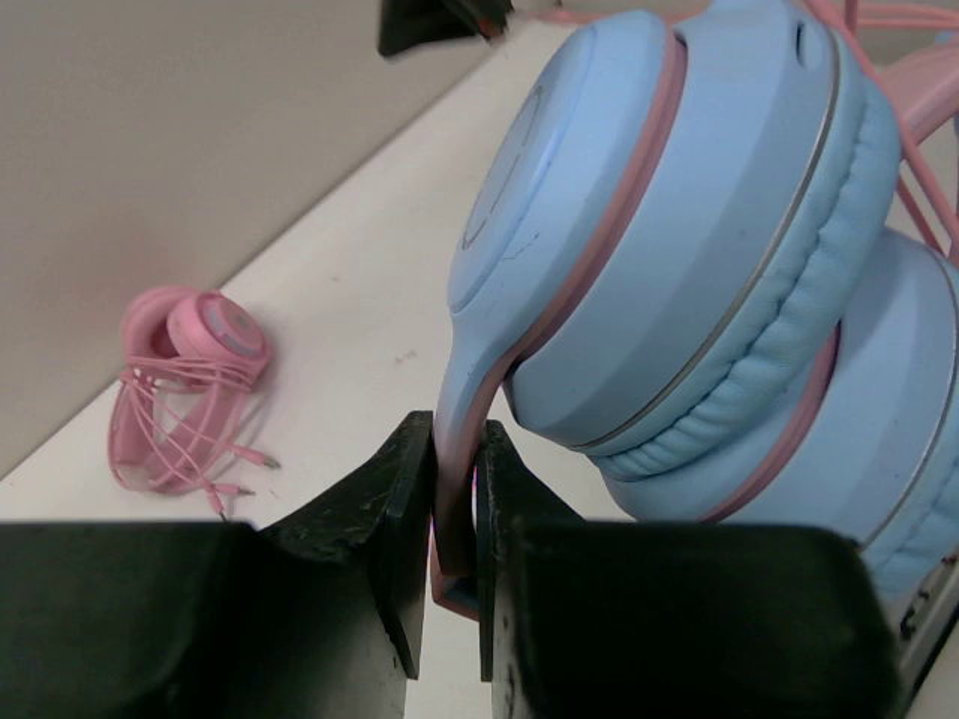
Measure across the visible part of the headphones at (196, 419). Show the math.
Real size ≈ 19.5 cm
Edge pixels: (188, 490), (212, 292)
Size in the image = √((212 - 188)² + (490 - 292)²) = 199 px
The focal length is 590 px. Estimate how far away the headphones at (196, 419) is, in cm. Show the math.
Depth = focal length · real size / size in the image = 590 · 19.5 / 199 = 57.8 cm
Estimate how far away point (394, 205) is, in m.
0.732
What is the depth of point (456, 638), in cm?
41.5
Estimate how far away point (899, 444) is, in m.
0.094
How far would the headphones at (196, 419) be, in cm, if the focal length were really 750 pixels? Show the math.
Depth = focal length · real size / size in the image = 750 · 19.5 / 199 = 73.5 cm
